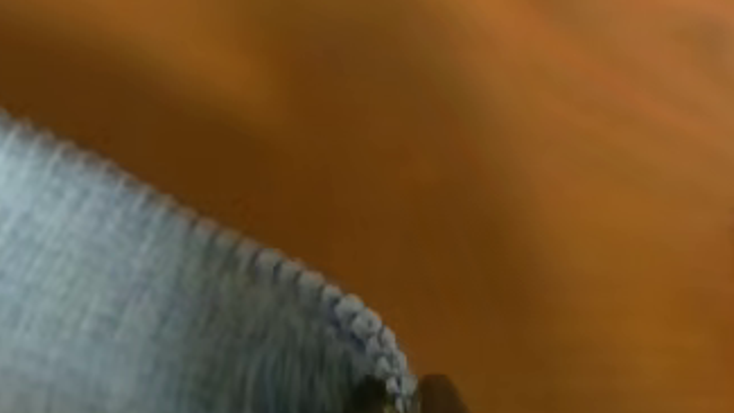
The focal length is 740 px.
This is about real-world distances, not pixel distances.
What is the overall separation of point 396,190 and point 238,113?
0.174 feet

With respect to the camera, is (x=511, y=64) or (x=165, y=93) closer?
(x=165, y=93)

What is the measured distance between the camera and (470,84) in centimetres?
25.0

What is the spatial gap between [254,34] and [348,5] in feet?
0.120

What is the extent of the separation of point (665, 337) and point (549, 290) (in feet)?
0.177

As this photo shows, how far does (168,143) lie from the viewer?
0.641 ft

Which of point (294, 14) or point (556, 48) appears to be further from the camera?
point (556, 48)

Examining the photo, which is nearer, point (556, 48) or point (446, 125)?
point (446, 125)

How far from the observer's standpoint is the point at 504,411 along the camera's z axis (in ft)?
0.732

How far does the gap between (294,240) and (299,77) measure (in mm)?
50

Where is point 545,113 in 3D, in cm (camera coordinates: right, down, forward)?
(6.5, -3.4, 26.3)

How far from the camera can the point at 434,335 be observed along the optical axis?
218 mm

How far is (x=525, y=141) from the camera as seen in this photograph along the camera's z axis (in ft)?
0.837

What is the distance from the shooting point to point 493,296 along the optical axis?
23.2 centimetres

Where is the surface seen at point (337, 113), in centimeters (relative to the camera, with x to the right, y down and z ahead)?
(-0.9, -2.8, 22.2)

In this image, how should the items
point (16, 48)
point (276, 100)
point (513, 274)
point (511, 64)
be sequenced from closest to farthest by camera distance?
point (16, 48), point (276, 100), point (513, 274), point (511, 64)

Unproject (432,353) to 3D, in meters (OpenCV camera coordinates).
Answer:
(0.019, 0.043, 0.216)

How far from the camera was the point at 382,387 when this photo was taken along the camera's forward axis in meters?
0.091

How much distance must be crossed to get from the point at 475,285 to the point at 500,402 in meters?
0.036

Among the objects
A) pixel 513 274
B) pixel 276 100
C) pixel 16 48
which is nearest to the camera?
pixel 16 48

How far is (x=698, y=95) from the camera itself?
0.309m

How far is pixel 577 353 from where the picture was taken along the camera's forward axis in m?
0.242

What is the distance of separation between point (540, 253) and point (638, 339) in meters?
0.049
